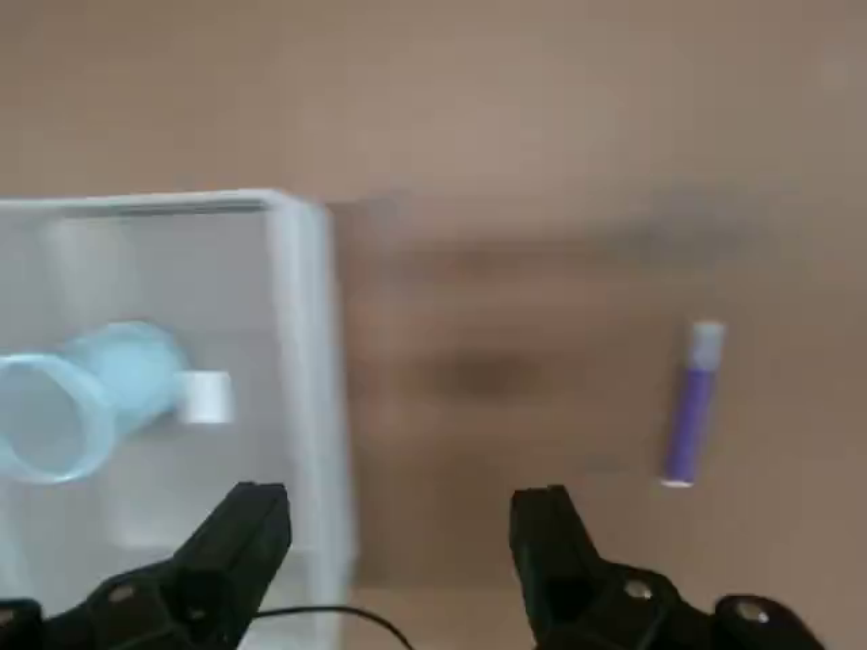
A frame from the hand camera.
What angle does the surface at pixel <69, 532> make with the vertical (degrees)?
3 deg

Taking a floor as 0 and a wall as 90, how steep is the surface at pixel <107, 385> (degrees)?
85 deg

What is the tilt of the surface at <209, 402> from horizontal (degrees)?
0 deg

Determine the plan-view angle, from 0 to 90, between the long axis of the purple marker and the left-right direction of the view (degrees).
86 deg

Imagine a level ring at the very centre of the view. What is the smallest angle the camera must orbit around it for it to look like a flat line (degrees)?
75 deg

